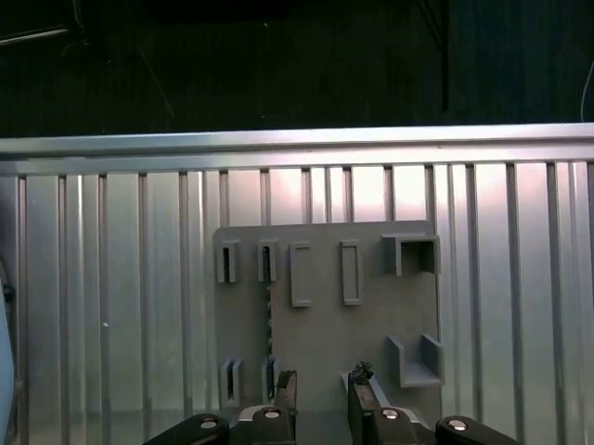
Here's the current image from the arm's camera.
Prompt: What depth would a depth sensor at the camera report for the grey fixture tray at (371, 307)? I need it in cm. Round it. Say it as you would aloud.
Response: thirty-four centimetres

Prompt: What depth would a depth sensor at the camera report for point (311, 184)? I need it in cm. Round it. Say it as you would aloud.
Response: thirty-six centimetres

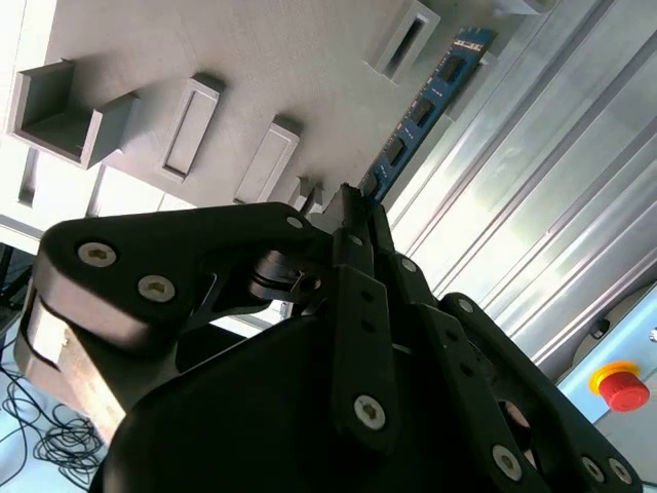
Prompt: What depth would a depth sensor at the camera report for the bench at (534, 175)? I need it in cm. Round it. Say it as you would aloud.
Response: twenty-six centimetres

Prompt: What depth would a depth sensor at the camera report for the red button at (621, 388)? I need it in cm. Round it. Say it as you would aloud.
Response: twenty-eight centimetres

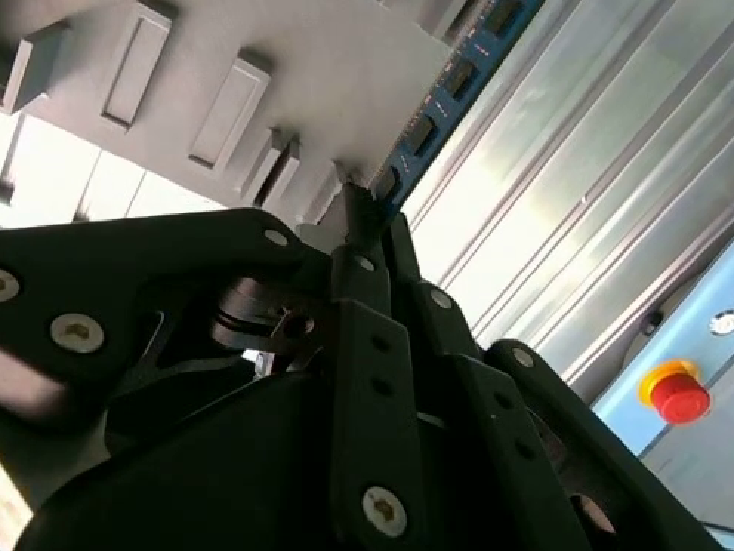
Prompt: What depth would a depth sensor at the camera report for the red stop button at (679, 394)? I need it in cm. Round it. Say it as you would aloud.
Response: thirty-four centimetres

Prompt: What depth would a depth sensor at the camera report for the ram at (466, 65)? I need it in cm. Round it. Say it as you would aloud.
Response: fifteen centimetres

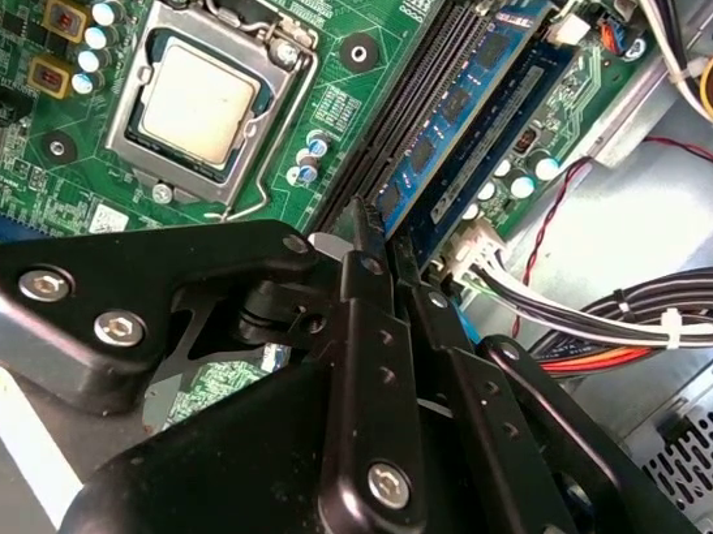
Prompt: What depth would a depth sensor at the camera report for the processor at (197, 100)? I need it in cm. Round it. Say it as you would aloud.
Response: sixteen centimetres

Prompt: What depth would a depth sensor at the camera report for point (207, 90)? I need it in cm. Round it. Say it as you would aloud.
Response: sixteen centimetres

